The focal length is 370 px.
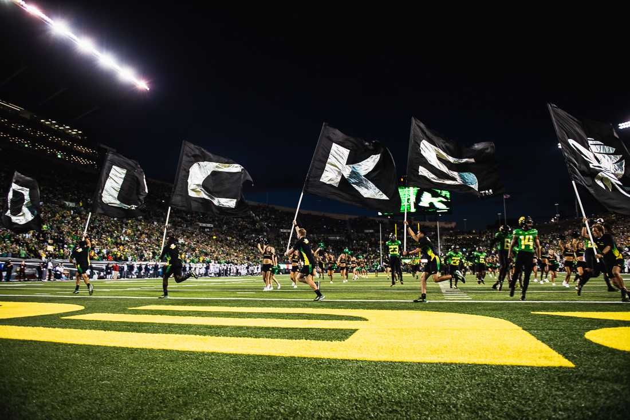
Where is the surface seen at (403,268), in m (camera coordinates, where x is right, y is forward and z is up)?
(12.76, 52.66, -8.46)

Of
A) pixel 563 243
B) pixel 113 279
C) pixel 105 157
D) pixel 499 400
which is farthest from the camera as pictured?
pixel 113 279

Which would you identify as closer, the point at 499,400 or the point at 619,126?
the point at 499,400

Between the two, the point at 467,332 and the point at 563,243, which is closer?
the point at 467,332

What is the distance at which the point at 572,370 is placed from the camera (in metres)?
2.62

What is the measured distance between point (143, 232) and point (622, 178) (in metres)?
41.0

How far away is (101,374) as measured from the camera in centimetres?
278

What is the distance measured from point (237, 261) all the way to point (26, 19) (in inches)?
1307

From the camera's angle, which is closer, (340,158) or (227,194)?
(340,158)

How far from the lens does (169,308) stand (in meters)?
7.25

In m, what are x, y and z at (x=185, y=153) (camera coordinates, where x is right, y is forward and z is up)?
(-4.59, 12.98, 2.01)

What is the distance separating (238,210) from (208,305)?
5.70m

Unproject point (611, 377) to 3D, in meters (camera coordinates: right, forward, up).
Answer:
(1.96, 2.42, -1.11)

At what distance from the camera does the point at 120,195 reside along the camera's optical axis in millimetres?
13391

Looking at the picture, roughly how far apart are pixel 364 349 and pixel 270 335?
1.32 m

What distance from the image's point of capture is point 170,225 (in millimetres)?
46531

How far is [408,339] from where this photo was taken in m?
3.80

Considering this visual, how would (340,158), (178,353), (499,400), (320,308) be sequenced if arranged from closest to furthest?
(499,400)
(178,353)
(320,308)
(340,158)

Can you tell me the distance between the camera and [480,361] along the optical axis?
2.91 metres

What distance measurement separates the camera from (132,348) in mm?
3611

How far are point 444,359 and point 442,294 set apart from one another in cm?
847

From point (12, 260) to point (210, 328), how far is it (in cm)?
2118

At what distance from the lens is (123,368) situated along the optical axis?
2.94 meters
